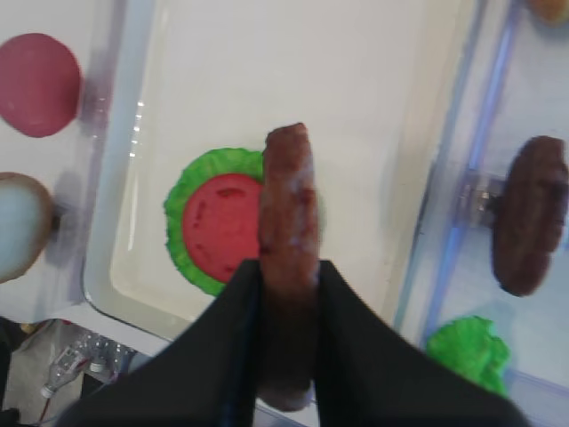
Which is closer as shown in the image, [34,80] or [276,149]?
[276,149]

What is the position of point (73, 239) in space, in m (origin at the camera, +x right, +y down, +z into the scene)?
(-0.194, 0.036, 0.396)

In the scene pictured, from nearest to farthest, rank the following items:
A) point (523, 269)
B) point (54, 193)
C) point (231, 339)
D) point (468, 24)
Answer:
1. point (231, 339)
2. point (523, 269)
3. point (468, 24)
4. point (54, 193)

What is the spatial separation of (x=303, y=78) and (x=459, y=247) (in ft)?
0.552

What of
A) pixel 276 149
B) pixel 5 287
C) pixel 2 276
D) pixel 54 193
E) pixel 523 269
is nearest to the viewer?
pixel 276 149

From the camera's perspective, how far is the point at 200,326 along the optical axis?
0.083m

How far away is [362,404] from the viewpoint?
0.057 metres

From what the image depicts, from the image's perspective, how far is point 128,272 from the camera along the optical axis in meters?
0.389

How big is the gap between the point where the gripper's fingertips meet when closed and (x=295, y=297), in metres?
0.023

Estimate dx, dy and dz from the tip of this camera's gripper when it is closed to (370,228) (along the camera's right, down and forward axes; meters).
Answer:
(0.063, -0.004, 0.203)

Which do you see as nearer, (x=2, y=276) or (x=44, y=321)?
(x=2, y=276)

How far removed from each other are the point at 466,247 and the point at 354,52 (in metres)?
0.162

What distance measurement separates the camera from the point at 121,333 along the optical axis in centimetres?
39.6

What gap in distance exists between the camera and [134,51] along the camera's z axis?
0.354 metres

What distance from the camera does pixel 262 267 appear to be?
103mm

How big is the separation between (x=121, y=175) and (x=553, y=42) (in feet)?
1.111

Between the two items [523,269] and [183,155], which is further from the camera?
[183,155]

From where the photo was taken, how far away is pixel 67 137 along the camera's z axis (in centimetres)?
38.7

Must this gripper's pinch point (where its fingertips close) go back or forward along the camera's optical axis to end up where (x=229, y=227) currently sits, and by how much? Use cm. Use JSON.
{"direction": "forward", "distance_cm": 20.2}

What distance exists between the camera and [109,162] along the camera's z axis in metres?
0.363

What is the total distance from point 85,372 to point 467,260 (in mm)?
367

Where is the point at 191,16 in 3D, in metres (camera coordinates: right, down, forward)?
(-0.076, -0.147, 0.349)

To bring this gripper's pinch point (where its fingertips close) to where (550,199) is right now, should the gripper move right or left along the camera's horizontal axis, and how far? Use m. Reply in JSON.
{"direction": "right", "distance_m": 0.126}

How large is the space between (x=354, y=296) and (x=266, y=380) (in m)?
0.032

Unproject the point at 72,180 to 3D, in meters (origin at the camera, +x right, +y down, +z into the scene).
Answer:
(-0.192, -0.018, 0.391)

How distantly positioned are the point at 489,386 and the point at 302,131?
217 mm

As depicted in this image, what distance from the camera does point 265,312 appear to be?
4.06 inches
